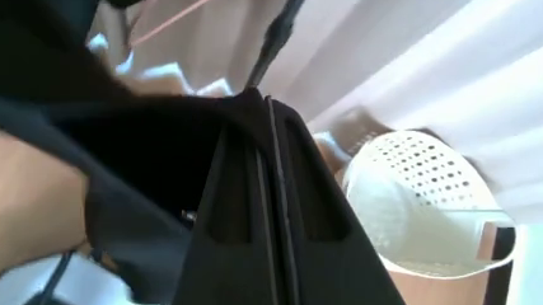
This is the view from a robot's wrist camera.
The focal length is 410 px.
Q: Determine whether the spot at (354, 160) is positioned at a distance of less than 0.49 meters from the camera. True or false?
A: False.
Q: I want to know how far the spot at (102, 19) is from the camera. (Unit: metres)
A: Roughly 1.12 meters from the viewpoint.
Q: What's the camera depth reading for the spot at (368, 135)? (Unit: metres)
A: The depth is 1.28 meters.
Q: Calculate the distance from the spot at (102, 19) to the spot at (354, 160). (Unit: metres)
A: Around 0.80 meters, point to point.
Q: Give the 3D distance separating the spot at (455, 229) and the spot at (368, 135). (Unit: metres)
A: Roughly 0.37 meters in a straight line.
